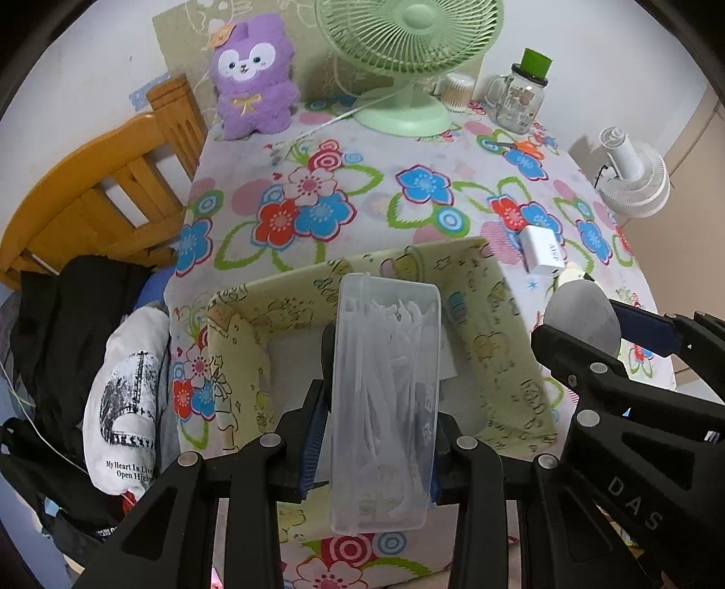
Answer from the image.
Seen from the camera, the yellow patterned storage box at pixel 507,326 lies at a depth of 16.8 centimetres.
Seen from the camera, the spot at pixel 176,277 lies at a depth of 27.2 centimetres.
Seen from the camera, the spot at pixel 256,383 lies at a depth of 19.1 centimetres.
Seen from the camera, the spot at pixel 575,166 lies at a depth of 38.6 centimetres.
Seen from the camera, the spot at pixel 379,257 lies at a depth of 17.2 centimetres.
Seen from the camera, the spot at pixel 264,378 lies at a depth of 20.9 centimetres.
